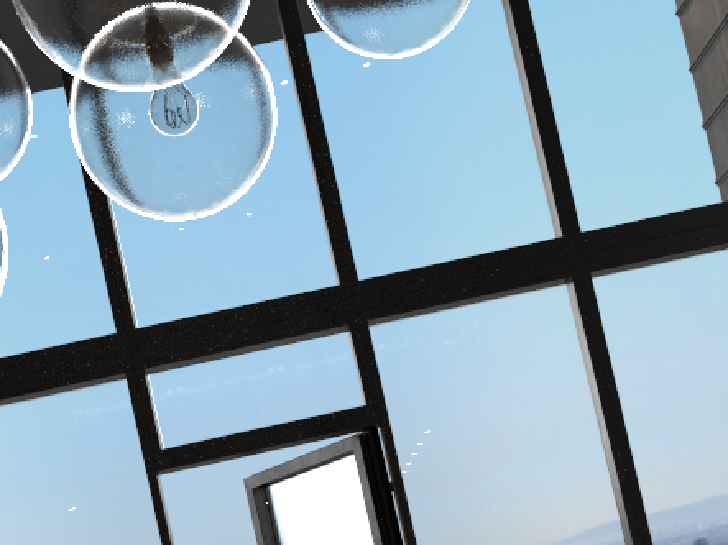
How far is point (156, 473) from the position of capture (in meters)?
5.32

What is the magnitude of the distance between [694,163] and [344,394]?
1.61 meters

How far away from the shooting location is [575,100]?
5.80 metres

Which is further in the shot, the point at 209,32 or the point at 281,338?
the point at 281,338

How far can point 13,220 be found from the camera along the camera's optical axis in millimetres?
5616

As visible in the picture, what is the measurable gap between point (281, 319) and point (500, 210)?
0.95 m

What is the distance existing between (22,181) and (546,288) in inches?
80.8

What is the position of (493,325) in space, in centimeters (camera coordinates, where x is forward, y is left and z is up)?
(558, -49, -21)

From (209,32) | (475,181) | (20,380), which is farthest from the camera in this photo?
(475,181)

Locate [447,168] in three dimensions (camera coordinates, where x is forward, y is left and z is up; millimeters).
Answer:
(5720, -318, 385)

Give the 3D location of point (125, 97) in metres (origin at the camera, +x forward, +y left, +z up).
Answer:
(1.62, 0.26, 0.19)

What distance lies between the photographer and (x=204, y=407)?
215 inches

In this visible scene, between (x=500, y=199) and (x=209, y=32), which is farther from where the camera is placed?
(x=500, y=199)

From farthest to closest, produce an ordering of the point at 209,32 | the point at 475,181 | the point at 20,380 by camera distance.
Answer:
the point at 475,181, the point at 20,380, the point at 209,32

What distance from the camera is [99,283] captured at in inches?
219

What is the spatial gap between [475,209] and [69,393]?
1.70 metres

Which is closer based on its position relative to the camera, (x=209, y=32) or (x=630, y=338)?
(x=209, y=32)

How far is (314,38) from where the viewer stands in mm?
5829

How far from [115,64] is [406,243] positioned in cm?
426

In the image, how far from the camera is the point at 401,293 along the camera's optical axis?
5.49m

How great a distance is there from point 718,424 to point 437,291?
118 cm

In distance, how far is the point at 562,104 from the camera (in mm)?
5800

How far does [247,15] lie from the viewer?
584 cm
